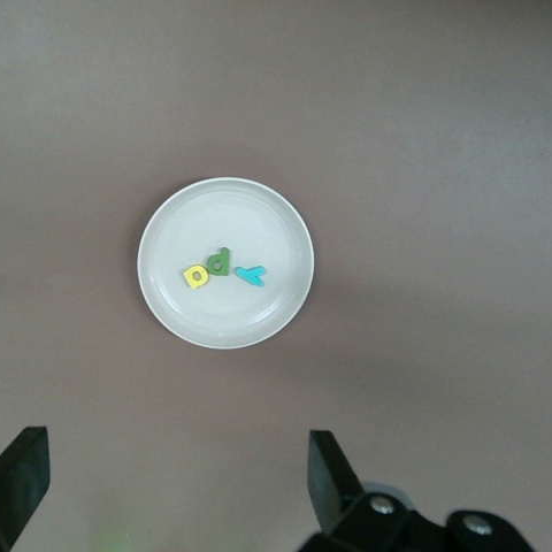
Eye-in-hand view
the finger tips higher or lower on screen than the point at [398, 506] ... higher
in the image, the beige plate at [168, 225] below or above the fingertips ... above
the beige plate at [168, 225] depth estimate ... 50 cm
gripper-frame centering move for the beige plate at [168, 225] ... left: 4 cm and up: 8 cm
